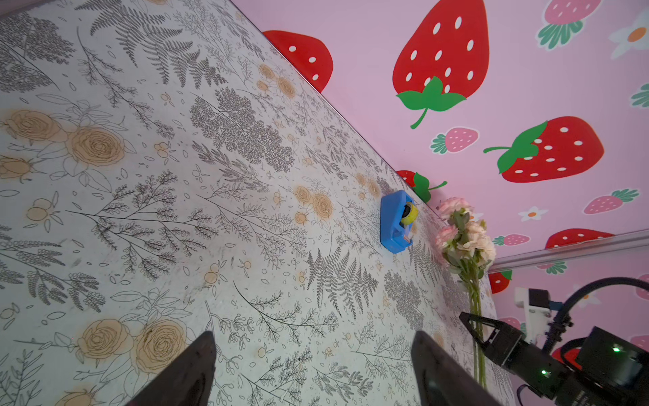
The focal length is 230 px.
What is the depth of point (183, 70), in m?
0.288
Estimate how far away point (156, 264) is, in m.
0.208
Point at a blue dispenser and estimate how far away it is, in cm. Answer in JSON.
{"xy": [397, 221], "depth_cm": 43.1}
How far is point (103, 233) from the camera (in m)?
0.192
